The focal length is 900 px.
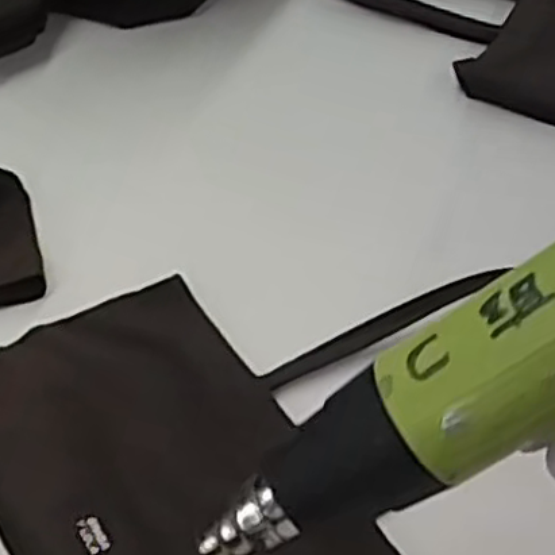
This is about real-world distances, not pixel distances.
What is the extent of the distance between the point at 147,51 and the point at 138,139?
0.11 m

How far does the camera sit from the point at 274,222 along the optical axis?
1.17 m

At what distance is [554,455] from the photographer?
0.42 metres

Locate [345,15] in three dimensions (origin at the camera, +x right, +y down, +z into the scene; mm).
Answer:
(85, -329, 1125)

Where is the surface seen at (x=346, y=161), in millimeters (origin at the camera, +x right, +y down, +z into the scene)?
(87, -147, 1133)

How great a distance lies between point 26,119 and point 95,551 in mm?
631

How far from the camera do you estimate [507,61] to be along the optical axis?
3.383ft

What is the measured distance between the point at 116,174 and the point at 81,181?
43mm

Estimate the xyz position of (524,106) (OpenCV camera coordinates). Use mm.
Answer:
(277, -192, 996)

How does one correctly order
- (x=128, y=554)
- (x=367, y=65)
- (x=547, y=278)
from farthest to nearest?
(x=367, y=65) > (x=128, y=554) > (x=547, y=278)

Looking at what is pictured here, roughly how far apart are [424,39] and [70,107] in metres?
0.44

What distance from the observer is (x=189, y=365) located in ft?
2.34

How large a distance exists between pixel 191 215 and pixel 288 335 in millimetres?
216

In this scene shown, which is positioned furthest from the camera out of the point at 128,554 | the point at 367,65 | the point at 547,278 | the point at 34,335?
the point at 367,65

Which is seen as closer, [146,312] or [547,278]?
[547,278]

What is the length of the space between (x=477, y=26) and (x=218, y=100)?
0.34m

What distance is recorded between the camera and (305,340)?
4.071ft

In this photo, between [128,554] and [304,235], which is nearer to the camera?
[128,554]

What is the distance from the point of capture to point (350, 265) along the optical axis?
1.19 metres

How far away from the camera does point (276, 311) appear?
4.001ft

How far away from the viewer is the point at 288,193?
1160mm

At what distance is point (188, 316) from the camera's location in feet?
2.45

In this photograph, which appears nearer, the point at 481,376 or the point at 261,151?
the point at 481,376
